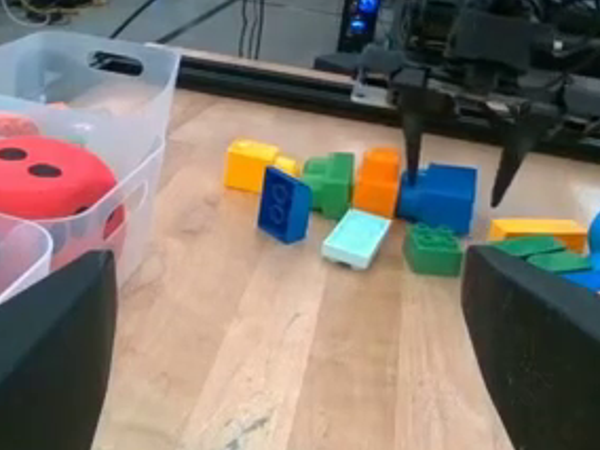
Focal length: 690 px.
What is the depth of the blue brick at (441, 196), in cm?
50.4
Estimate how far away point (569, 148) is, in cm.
71.4
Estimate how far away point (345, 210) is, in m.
0.533
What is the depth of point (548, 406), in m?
0.083
